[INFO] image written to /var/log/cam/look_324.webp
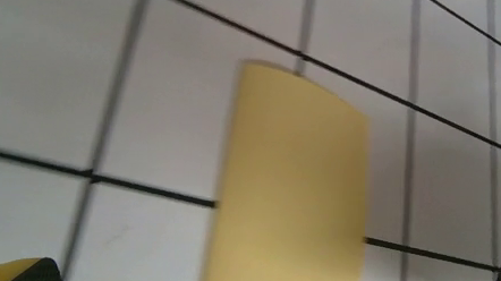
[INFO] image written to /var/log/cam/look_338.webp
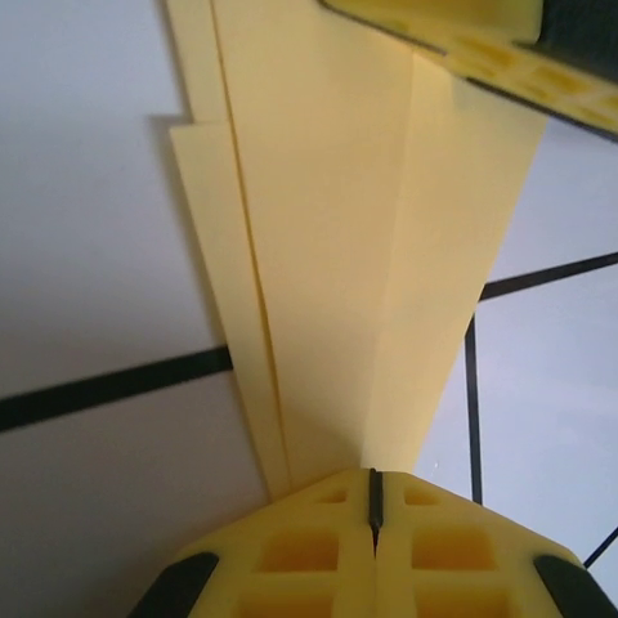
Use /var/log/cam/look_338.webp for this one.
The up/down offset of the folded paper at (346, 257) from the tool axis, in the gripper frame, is 4.1 cm up.
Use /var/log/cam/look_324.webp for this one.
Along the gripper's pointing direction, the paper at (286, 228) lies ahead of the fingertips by 12.3 cm.
